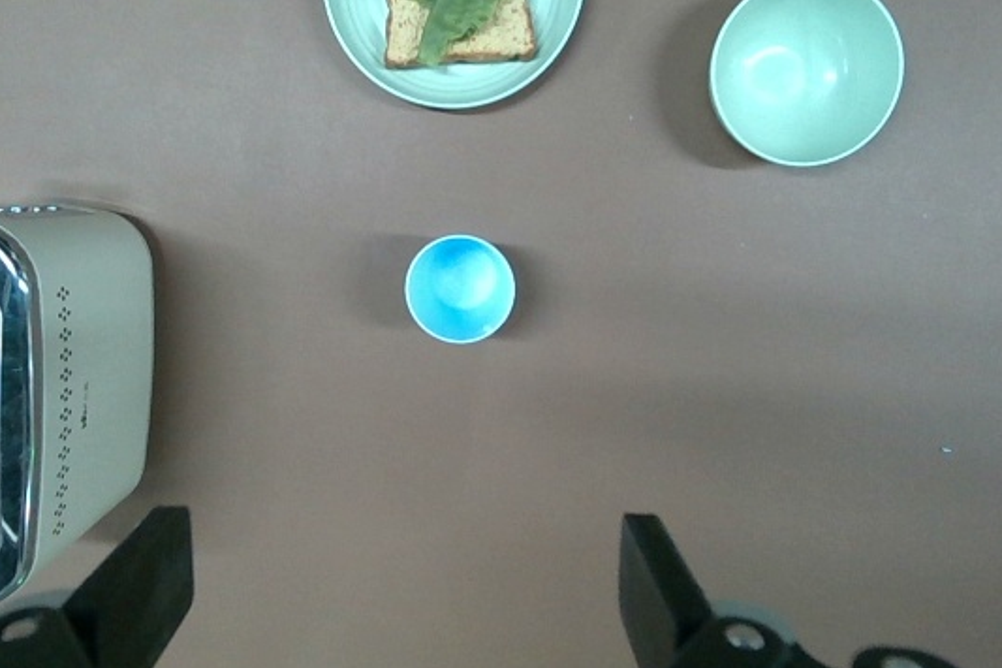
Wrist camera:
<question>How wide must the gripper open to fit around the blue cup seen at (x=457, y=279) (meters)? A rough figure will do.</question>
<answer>0.08 m.</answer>
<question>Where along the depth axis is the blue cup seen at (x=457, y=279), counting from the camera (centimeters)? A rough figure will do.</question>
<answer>59 cm.</answer>
